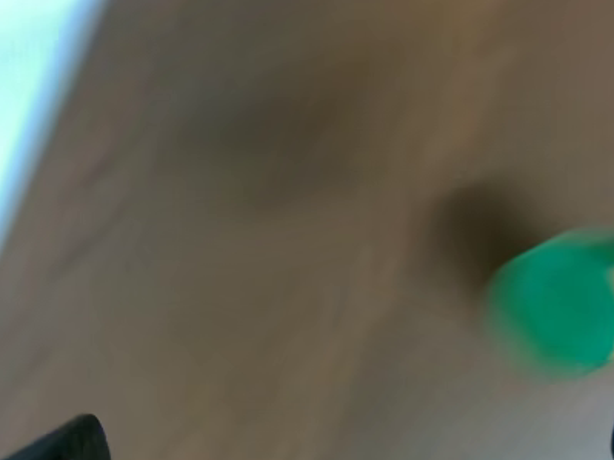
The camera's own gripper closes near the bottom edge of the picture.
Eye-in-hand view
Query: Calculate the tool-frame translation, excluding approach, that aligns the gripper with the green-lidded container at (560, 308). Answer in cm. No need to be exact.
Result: You'd move 10 cm to the right and 5 cm down.
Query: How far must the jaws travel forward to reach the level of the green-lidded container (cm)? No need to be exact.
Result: Around 14 cm to go.
